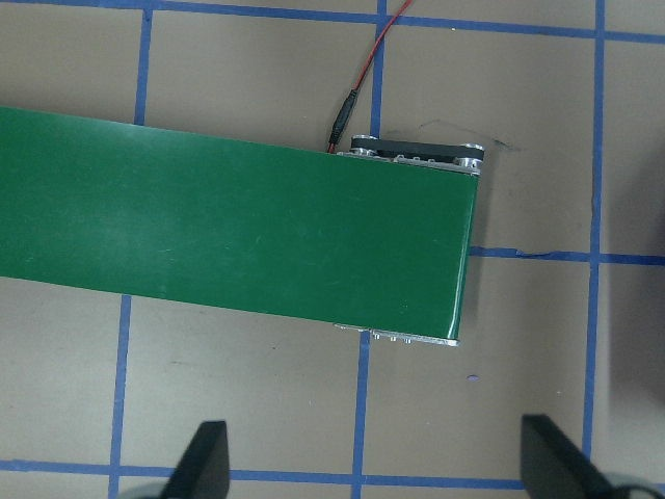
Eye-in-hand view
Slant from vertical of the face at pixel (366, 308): 87 deg
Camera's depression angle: 88 deg
